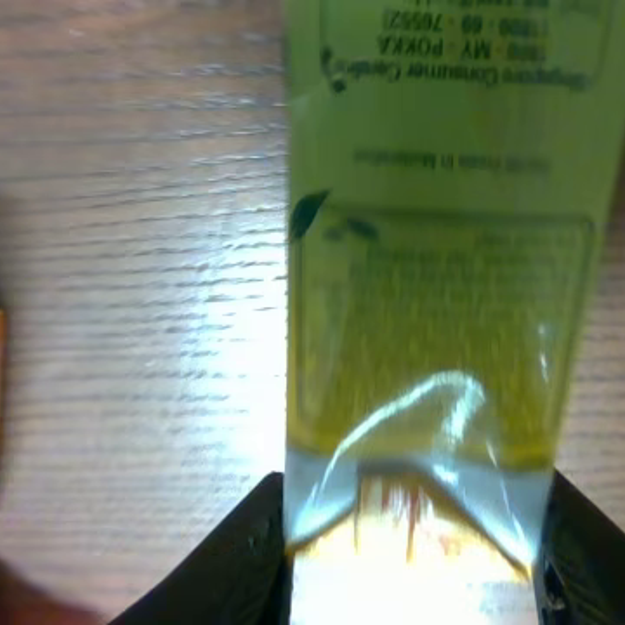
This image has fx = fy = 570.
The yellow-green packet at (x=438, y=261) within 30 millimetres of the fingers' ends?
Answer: No.
